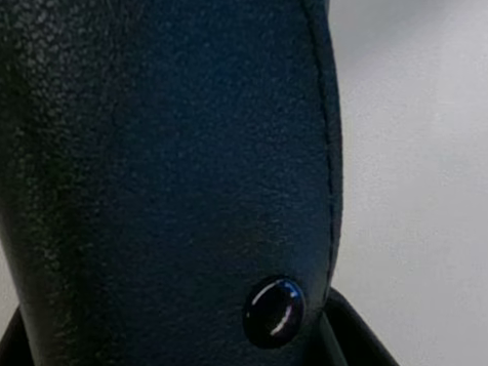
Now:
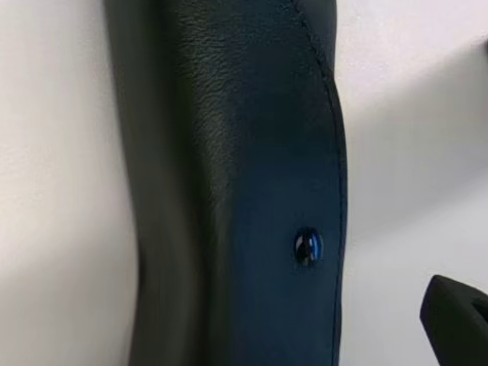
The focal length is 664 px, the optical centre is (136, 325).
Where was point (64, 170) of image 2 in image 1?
out of view
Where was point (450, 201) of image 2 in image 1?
out of view
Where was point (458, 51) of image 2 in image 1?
out of view
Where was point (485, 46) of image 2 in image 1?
out of view
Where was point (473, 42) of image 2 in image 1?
out of view
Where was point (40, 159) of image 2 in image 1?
out of view
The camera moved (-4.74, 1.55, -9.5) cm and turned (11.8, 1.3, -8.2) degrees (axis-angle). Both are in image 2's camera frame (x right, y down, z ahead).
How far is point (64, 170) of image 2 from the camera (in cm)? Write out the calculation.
In image 1: out of view, so can't triangulate
Depth ≈ 20.3 cm
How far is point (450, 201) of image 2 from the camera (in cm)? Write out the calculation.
In image 1: out of view, so can't triangulate
Depth ≈ 21.6 cm
